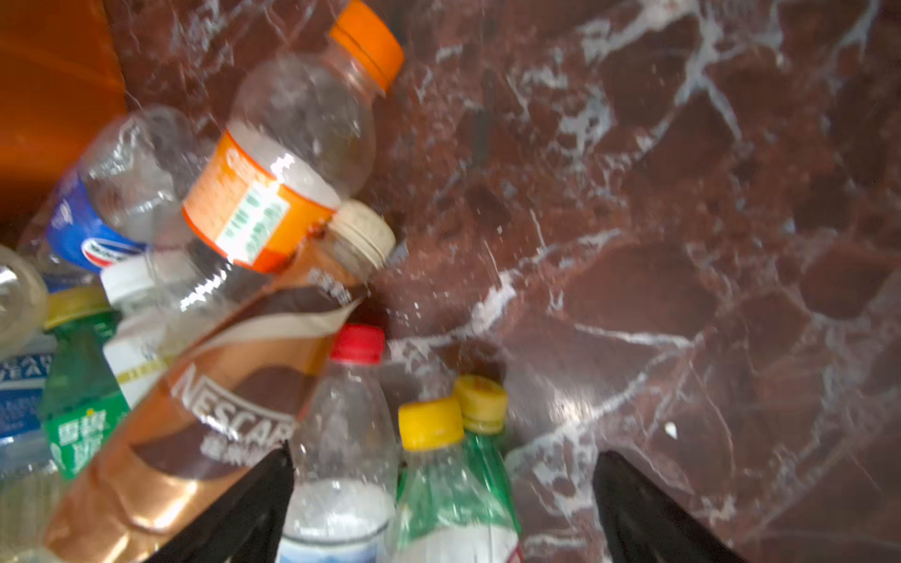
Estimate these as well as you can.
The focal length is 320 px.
Q1. If I wanted my jaws lined up with the yellow-capped green bottle at column 439, row 483, how far would I slide sideways, in cm?
A1. 0.2 centimetres to the right

Q2. In the image, to point at the yellow-capped green bottle at column 439, row 483, up or down for the end effector?
A2. down

Q3. In the approach direction, what's the distance between the fingertips and the yellow-capped green bottle at column 439, row 483, in cm?
A3. roughly 3.1 centimetres

